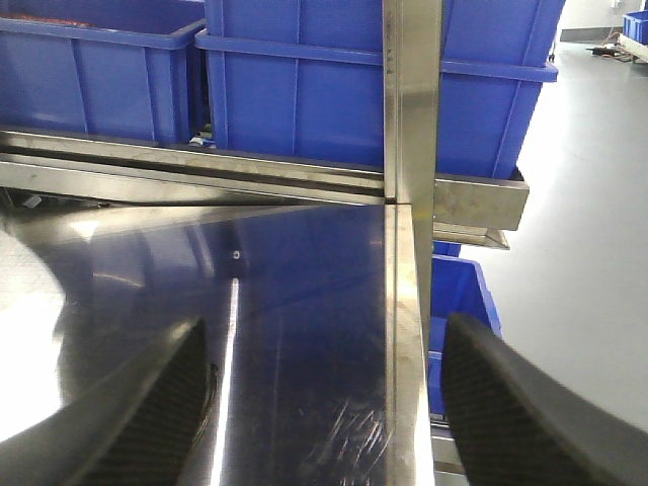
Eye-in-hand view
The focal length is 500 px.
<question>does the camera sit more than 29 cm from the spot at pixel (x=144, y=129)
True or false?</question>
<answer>true</answer>
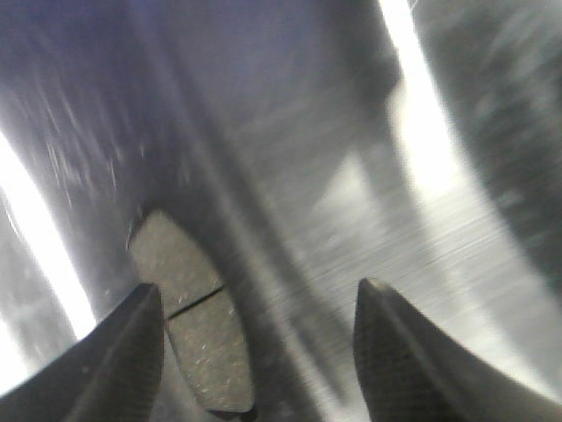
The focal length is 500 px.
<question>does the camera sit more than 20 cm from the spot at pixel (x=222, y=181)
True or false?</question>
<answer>true</answer>
